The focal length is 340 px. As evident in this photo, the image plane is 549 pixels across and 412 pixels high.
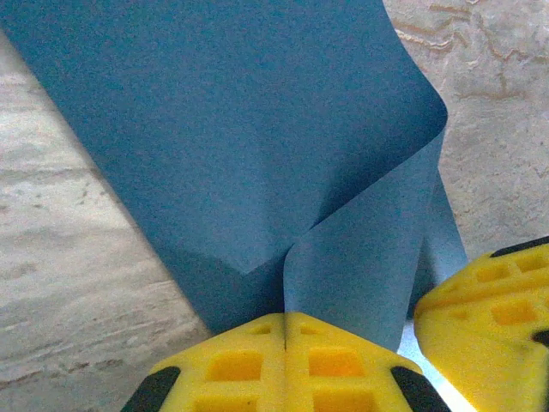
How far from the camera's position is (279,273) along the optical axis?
3.63 inches

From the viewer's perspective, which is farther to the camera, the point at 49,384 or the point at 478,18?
the point at 478,18

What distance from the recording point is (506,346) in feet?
0.275

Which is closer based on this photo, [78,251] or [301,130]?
[78,251]

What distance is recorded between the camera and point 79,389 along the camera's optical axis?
0.235ft

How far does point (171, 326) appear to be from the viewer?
0.262 ft

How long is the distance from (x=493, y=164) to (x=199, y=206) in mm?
123

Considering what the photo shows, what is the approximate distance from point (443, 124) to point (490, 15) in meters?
0.052

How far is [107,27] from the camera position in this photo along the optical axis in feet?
0.226

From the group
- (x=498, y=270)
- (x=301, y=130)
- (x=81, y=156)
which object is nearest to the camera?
(x=81, y=156)

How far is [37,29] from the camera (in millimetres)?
63

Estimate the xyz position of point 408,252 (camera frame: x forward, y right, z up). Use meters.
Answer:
(0.111, 0.043, -0.015)

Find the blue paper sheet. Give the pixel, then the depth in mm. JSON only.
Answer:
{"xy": [257, 129], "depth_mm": 86}

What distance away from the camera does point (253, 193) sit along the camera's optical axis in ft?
0.286

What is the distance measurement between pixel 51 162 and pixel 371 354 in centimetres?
7.4

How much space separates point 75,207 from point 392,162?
8.9cm

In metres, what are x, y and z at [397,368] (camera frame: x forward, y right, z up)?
(0.062, 0.022, -0.030)

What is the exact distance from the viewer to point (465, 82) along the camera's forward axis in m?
0.125
